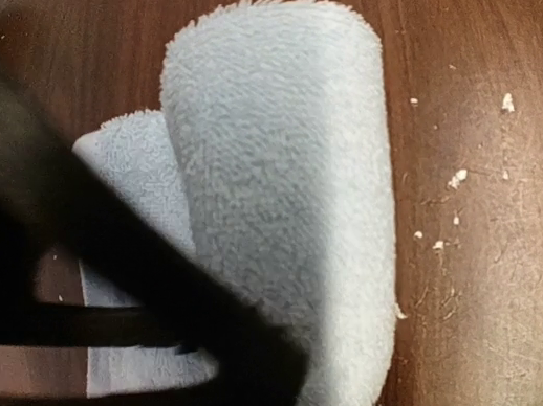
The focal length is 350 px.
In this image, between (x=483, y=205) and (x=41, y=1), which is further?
(x=41, y=1)

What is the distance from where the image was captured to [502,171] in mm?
97

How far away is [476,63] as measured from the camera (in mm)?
102

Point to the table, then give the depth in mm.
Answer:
(523,225), 93 mm

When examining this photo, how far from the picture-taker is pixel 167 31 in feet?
0.483

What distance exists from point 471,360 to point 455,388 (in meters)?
0.011

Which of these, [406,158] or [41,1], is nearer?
[406,158]

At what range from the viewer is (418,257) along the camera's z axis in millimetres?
104

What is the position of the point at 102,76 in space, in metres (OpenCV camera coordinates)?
(-0.087, -0.065, 0.159)

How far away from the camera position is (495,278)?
0.094m

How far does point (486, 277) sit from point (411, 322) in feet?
0.094

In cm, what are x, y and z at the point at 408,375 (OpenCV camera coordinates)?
(4.5, 5.7, 10.1)

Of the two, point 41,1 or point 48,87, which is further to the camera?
point 41,1

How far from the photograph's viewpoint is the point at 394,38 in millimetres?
112

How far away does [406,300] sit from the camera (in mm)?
104

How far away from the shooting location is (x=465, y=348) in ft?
0.312

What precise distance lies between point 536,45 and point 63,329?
0.180m

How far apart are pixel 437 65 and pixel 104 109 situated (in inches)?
5.76
